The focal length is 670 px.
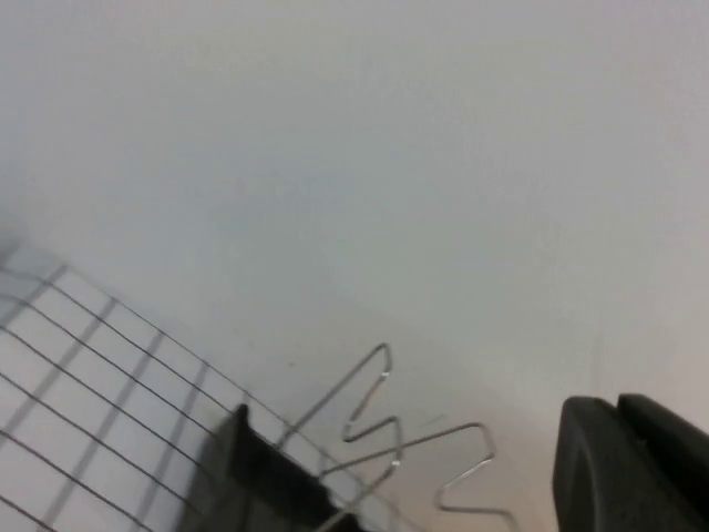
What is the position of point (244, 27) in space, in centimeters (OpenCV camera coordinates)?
(-7.7, -18.1, 49.0)

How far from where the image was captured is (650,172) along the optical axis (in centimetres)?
54.8

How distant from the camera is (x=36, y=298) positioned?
510 mm

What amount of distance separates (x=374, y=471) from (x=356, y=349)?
0.454ft

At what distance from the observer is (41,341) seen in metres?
0.477

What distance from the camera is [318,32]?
49.3cm

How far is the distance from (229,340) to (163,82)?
0.228 m

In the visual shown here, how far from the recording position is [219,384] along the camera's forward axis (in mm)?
595

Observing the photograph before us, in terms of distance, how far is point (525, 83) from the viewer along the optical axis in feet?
1.684

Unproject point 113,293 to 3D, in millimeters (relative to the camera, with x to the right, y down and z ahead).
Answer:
(-203, 15, 578)

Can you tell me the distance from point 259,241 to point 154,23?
0.182 metres

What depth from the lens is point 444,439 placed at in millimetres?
657

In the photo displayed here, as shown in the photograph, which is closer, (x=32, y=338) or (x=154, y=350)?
(x=32, y=338)

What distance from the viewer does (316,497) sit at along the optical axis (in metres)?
0.562

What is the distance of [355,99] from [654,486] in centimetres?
46.3

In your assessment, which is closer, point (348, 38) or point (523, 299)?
point (348, 38)

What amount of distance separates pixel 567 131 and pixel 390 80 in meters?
0.147

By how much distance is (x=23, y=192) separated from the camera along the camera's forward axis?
53.7 cm

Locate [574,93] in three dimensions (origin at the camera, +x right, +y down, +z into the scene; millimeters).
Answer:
(172, -140, 518)

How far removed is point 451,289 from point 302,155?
17.6cm

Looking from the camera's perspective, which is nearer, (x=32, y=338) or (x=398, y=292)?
(x=32, y=338)
